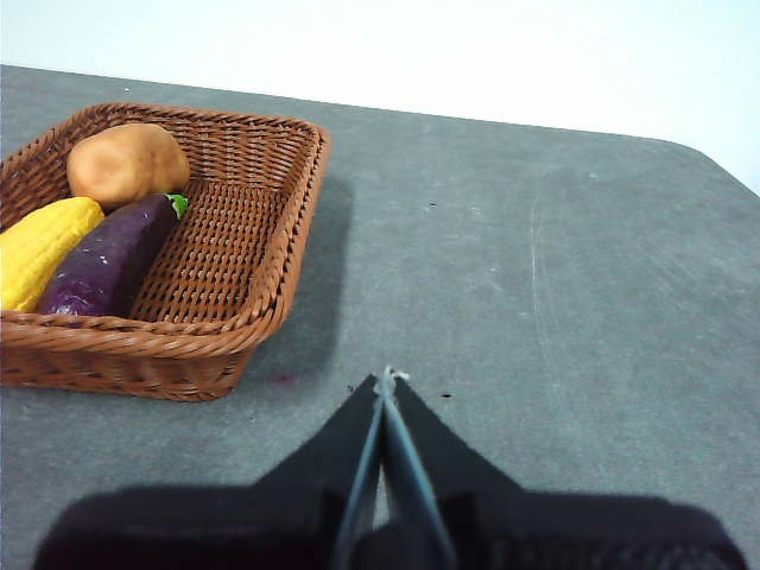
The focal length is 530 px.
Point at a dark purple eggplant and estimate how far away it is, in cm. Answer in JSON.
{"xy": [111, 257], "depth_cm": 28.0}
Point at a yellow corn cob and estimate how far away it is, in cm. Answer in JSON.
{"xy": [38, 246], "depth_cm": 28.1}
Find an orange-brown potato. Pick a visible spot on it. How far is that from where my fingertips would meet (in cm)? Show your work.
Where the fingertips would meet: at (389, 386), depth ~ 13.4 cm
Orange-brown potato: at (126, 162), depth ~ 35.4 cm
Ahead = object depth - fingertip depth = 35.4 - 13.4 = 22.0 cm
Right of the fingertips ~ -17.3 cm
Down from the fingertips ~ -10.6 cm
Straight-line distance = sqrt(ahead**2 + right**2 + down**2) = sqrt(22.0**2 + (-17.3)**2 + (-10.6)**2) = 29.9 cm
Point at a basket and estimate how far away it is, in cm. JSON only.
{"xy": [227, 254], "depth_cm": 37.0}
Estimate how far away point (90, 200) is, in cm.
34.0
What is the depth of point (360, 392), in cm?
11.4
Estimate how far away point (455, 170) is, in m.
0.574
